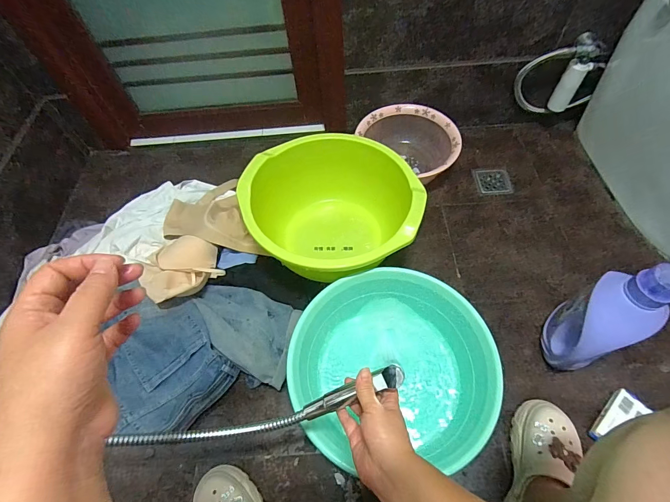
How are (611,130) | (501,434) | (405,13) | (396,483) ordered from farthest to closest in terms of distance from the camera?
(611,130)
(405,13)
(501,434)
(396,483)

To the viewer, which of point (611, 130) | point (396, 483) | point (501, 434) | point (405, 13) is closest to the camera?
point (396, 483)

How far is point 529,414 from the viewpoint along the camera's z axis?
662mm

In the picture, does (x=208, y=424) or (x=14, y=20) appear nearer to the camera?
(x=208, y=424)

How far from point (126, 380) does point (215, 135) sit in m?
0.820

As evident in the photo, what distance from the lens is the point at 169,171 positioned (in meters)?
1.113

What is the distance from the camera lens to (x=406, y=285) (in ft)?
2.480

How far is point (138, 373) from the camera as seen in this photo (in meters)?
0.719

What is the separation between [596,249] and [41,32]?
1583 mm

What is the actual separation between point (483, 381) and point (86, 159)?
1.327 metres

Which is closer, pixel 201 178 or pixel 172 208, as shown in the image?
pixel 172 208

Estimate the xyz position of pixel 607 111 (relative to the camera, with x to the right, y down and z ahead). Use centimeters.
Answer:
(73.5, -37.7, 92.8)

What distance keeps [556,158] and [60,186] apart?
153.0 cm

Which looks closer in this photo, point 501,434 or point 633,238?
point 501,434

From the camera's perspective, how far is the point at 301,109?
3.601 feet

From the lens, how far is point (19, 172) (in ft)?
2.991

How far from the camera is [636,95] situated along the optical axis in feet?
2.718

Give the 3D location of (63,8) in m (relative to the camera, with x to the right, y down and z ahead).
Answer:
(-0.740, -0.662, 0.937)

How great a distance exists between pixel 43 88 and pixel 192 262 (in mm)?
671

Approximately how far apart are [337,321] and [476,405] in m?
0.320

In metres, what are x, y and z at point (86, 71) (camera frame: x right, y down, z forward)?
(-0.738, -0.533, 1.020)

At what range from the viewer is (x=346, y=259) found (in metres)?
0.725

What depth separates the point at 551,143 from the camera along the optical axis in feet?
3.614
